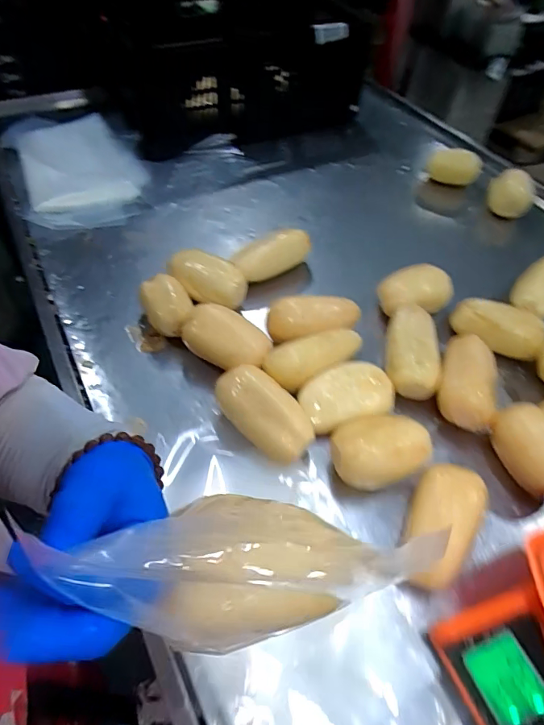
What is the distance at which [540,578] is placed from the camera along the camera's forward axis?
0.400m

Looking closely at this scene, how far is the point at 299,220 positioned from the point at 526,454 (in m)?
0.637

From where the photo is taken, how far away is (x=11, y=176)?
38.97 inches

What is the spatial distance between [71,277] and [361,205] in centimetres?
62.1

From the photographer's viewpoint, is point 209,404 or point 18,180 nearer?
point 209,404

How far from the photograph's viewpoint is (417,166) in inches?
43.49

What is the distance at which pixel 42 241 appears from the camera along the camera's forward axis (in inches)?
33.92

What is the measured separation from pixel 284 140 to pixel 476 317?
70.1cm

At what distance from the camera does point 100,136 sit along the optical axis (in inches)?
42.10

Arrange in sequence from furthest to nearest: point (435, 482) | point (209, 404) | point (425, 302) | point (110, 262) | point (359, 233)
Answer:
point (359, 233) > point (110, 262) > point (425, 302) > point (209, 404) > point (435, 482)

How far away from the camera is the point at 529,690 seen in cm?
39.7

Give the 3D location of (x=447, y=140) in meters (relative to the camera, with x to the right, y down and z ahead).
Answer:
(0.477, -0.602, 1.206)

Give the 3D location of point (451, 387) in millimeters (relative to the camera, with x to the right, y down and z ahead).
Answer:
(246, 33, 604)

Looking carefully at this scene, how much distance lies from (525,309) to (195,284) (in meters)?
0.534

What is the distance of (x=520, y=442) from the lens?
1.802 feet

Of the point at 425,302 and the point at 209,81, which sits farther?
the point at 209,81

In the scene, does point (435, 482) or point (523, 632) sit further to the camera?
point (435, 482)

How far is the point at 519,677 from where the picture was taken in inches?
15.90

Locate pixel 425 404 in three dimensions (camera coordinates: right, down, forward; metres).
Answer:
(0.222, 0.061, 0.641)

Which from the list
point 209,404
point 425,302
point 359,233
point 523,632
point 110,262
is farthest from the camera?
point 359,233

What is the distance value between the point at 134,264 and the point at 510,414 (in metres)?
0.651

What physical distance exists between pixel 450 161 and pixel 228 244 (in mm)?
568

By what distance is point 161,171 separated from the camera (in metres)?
1.035
